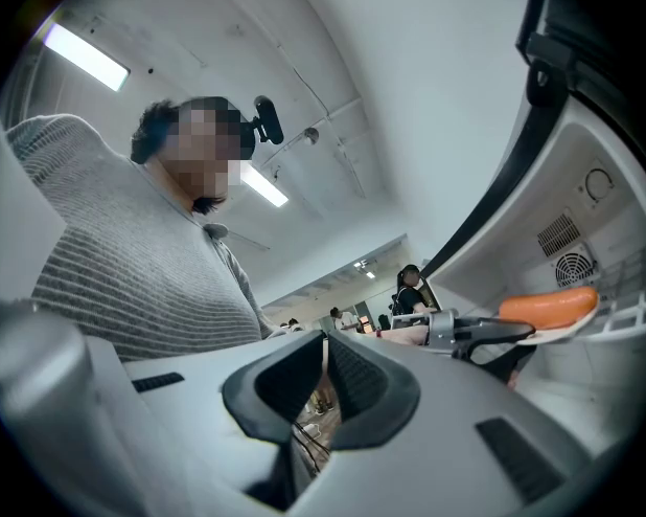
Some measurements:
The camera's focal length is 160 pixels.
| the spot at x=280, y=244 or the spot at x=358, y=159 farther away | The spot at x=280, y=244 |
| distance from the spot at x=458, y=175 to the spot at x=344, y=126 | 4.5 ft |
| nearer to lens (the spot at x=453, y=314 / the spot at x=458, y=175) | The spot at x=453, y=314 |
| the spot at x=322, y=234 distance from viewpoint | 9.7 ft |
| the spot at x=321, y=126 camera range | 4.9 ft |
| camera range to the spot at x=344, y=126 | 4.9 ft |
